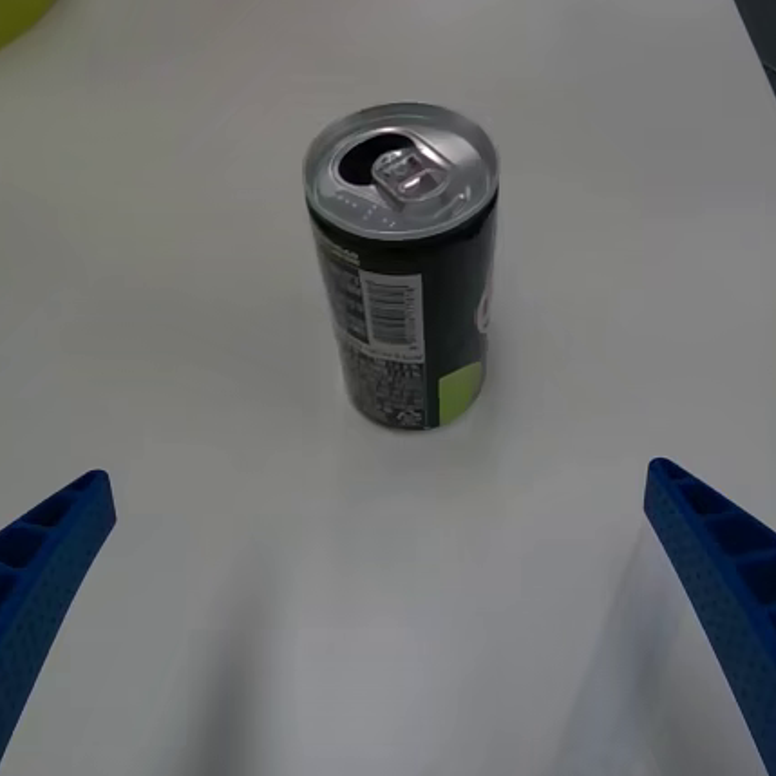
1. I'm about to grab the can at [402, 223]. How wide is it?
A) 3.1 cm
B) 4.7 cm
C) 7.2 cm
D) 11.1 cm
B
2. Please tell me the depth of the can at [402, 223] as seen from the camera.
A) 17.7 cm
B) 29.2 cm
A
